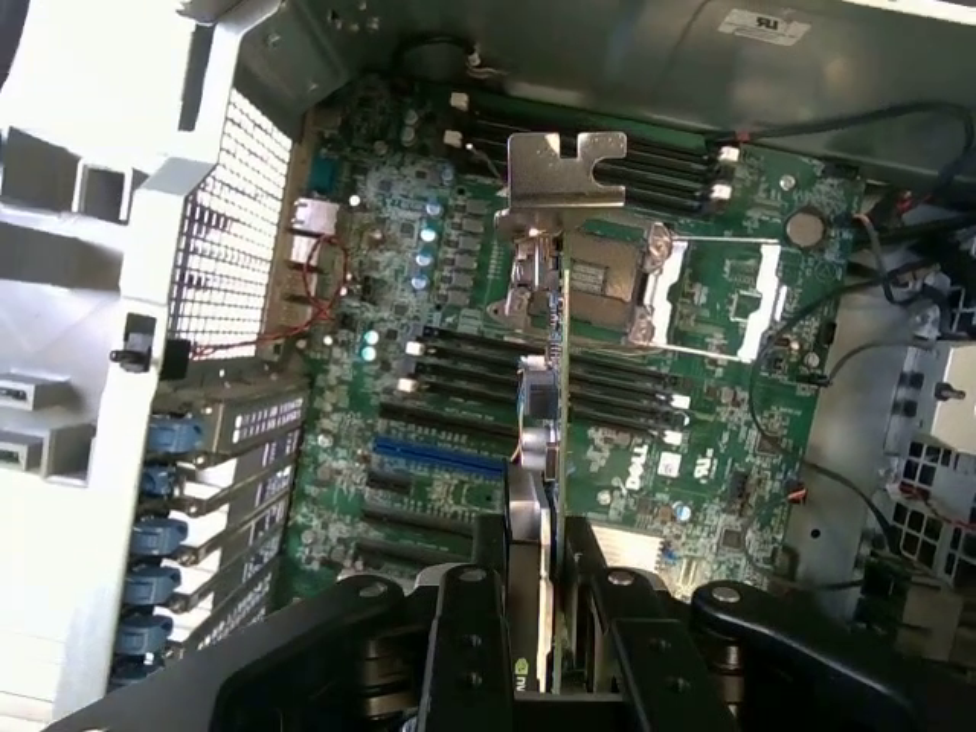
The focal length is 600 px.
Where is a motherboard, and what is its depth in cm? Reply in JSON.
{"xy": [418, 346], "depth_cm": 32.2}
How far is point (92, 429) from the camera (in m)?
0.354
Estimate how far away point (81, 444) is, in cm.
34.5
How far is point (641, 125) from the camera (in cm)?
32.9
